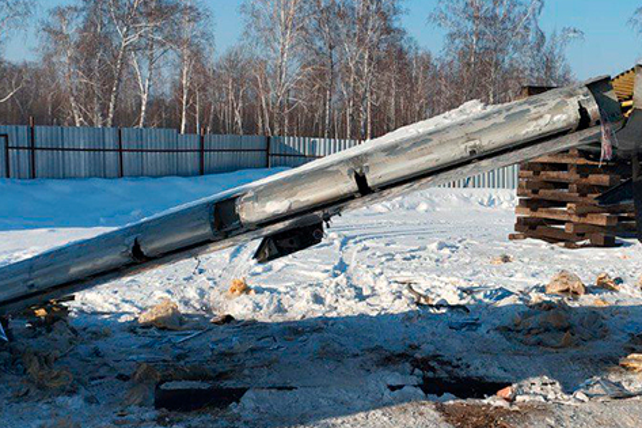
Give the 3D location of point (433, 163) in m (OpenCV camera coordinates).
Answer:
(0.78, -0.35, 5.20)

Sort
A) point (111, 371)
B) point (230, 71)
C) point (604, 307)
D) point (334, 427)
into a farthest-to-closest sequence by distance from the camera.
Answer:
point (230, 71) → point (604, 307) → point (111, 371) → point (334, 427)

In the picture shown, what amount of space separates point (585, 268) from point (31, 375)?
7.60 metres

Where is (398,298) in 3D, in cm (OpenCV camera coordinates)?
(92, 99, 889)

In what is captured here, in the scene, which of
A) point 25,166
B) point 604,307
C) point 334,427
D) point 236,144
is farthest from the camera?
point 236,144

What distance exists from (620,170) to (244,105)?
54.9 metres

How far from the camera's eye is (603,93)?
5.19m

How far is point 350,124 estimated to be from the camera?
117 ft

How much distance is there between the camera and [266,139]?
2989cm

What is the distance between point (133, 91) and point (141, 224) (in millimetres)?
53585

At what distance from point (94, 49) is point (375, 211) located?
22.7m

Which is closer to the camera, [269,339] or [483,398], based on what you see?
[483,398]

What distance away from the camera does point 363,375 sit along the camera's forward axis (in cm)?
646

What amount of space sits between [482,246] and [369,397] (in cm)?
741

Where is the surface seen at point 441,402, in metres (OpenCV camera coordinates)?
(0.93, 1.46, 5.76)

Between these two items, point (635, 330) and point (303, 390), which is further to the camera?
point (635, 330)

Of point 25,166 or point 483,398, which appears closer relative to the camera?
point 483,398

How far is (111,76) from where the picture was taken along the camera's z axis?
3870cm

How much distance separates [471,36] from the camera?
1414 inches

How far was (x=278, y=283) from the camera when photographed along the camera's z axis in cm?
970

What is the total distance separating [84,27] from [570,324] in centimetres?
3388

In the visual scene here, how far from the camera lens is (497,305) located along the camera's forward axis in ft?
28.5

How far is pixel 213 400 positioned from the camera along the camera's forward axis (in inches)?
232
